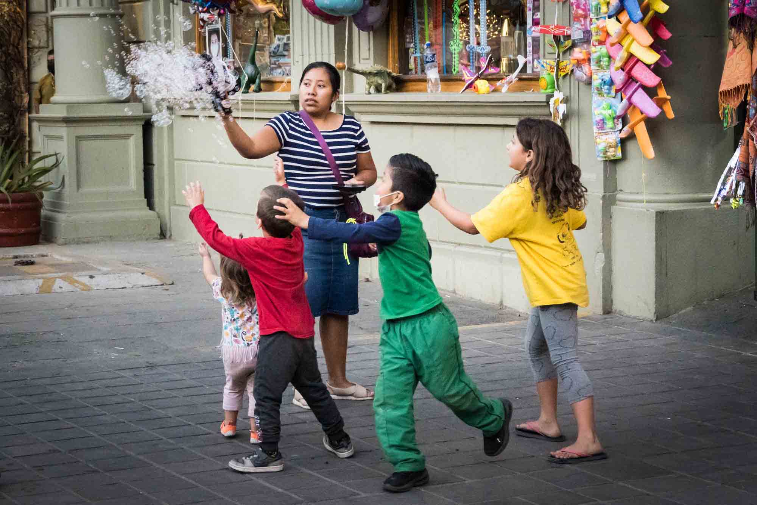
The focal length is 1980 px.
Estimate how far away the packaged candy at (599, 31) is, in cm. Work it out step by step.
Opposite edges: (598, 18), (601, 44)
Physical size ≈ 17.5 cm
Size in pixels = sqrt((601 - 598)^2 + (44 - 18)^2) = 26 px
Depth = focal length * physical size / size in pixels = 1980 * 17.5 / 26 = 1332.7 cm
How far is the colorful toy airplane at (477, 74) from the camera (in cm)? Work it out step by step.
Opposite edges: (492, 54), (459, 93)
Physical size ≈ 40.0 cm
Size in pixels = sqrt((492 - 459)^2 + (93 - 54)^2) = 51 px
Depth = focal length * physical size / size in pixels = 1980 * 40.0 / 51 = 1552.9 cm
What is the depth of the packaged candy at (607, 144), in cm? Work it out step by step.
Opposite edges: (607, 132), (607, 160)
Physical size ≈ 19.5 cm
Size in pixels = 160 - 132 = 28 px
Depth = focal length * physical size / size in pixels = 1980 * 19.5 / 28 = 1378.9 cm
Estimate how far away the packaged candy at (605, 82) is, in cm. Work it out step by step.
Opposite edges: (604, 71), (604, 97)
Physical size ≈ 17.8 cm
Size in pixels = 97 - 71 = 26 px
Depth = focal length * physical size / size in pixels = 1980 * 17.8 / 26 = 1355.5 cm
